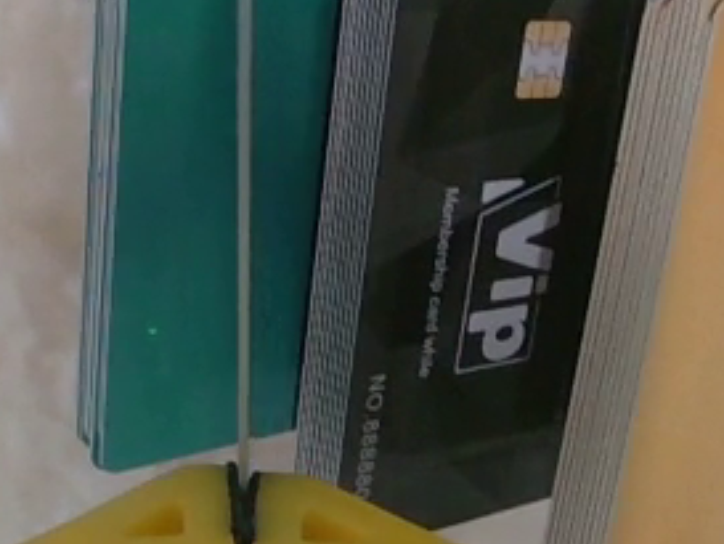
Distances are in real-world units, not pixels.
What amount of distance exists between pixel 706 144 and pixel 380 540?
7.1 cm

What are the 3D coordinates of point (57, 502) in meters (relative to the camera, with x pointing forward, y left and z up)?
(0.308, 0.090, -0.068)

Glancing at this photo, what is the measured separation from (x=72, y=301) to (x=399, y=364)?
0.504 ft

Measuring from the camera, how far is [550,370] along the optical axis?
0.169 meters

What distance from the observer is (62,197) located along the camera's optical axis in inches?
10.81

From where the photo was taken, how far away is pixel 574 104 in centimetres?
15.1

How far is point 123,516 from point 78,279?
206mm

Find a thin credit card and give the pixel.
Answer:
(245,171)

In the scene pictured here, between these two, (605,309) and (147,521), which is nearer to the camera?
(147,521)

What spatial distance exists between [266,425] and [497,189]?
0.053m

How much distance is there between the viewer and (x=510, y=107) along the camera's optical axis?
5.76 inches

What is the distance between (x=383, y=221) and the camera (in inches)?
5.65

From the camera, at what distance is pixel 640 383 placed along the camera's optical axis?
0.138 m

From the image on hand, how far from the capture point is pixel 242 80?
0.148 m

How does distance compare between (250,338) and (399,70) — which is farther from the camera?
(250,338)

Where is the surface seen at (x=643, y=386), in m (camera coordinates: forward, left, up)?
(0.139, -0.035, -0.014)

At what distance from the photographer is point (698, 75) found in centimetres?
12.5

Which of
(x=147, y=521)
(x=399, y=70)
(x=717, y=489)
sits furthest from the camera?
(x=717, y=489)
